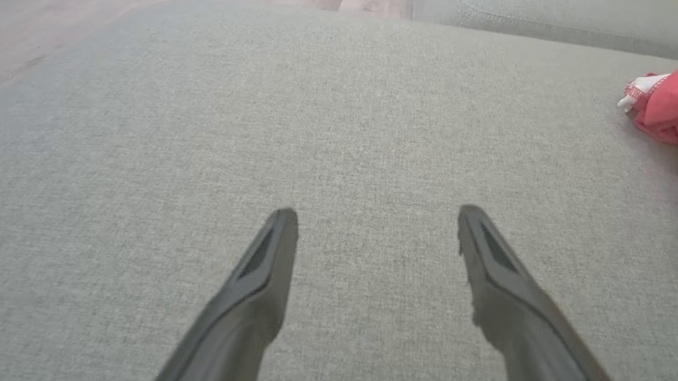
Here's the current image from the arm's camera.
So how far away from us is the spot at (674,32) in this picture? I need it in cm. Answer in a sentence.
The depth of the spot at (674,32) is 61.4 centimetres.
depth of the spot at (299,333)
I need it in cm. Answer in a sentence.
In camera coordinates, the spot at (299,333) has a depth of 18.0 centimetres.
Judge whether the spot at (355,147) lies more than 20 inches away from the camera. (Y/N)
N
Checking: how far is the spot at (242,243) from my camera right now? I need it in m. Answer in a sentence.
The spot at (242,243) is at a depth of 0.208 metres.
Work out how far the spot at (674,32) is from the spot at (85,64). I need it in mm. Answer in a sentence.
The estimated distance from the spot at (85,64) to the spot at (674,32) is 812 millimetres.
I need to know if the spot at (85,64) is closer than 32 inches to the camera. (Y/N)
Y
